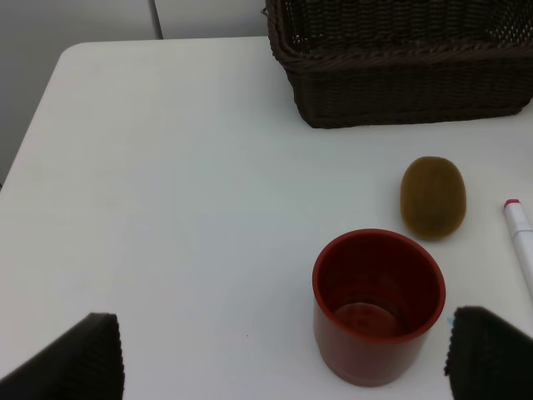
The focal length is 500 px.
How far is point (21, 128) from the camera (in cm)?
81.0
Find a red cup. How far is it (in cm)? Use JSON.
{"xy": [379, 304], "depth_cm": 39.8}
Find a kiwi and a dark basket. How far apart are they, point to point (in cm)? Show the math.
Kiwi: at (432, 196), depth ≈ 43.9 cm
Dark basket: at (400, 83), depth ≈ 48.8 cm
Gap in the image plane ≈ 11.0 cm
Depth gap = 48.8 - 43.9 = 4.9 cm
Straight-line distance = sqrt(gap in the image plane^2 + depth gap^2) = sqrt(11.0^2 + 4.9^2) = 12.0 cm
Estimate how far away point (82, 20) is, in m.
0.667
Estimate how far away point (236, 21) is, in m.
0.671
